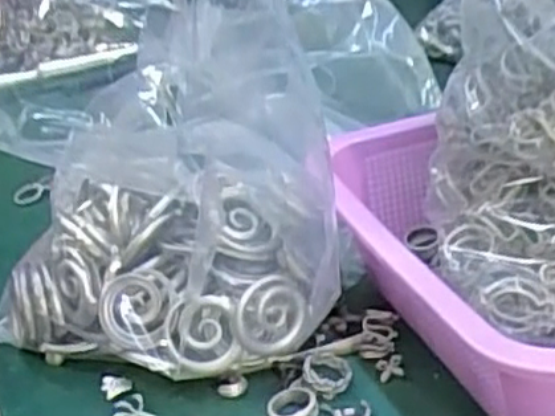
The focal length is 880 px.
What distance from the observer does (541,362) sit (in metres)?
0.305

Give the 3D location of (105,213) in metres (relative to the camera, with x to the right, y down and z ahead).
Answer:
(-0.086, 0.004, 0.452)

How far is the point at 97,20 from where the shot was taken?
0.846m

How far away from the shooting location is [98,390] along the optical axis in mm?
432

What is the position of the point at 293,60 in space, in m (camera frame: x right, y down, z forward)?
(0.012, -0.103, 0.631)

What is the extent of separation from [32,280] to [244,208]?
11.2 centimetres

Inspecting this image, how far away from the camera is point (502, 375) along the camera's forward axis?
0.317 metres

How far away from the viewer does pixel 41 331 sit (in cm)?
44.0

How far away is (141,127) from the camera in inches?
15.98

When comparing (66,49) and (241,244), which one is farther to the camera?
(66,49)

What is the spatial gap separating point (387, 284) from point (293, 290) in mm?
46

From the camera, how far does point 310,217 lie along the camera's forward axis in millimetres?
421

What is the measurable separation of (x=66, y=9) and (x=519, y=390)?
63.9 cm

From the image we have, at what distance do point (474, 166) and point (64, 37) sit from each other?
1.678ft

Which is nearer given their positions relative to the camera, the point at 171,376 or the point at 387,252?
the point at 387,252

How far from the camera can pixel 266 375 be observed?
425 mm

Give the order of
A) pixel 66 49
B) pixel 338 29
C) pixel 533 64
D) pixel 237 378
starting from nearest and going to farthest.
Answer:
pixel 533 64 < pixel 237 378 < pixel 338 29 < pixel 66 49

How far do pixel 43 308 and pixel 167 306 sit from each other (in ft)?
0.211

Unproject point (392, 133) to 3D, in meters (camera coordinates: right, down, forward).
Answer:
(0.063, -0.040, 0.479)

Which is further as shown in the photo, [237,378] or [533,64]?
[237,378]

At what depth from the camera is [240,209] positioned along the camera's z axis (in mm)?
426

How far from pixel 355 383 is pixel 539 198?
12.5cm

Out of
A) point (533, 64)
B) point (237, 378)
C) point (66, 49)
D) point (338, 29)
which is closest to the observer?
point (533, 64)
